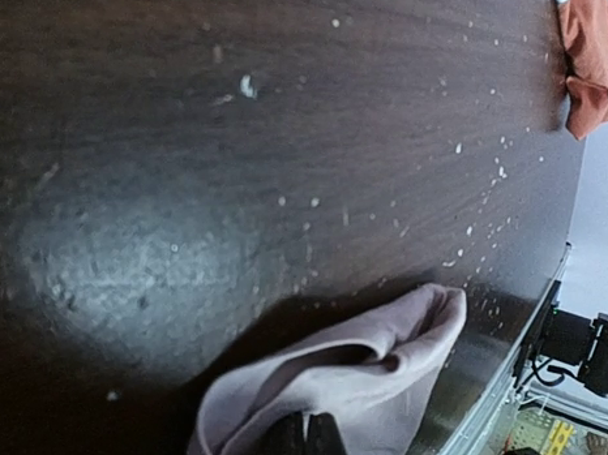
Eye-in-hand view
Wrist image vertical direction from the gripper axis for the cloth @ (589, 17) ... up
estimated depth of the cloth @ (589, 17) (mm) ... 242
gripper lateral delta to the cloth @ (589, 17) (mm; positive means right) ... 197
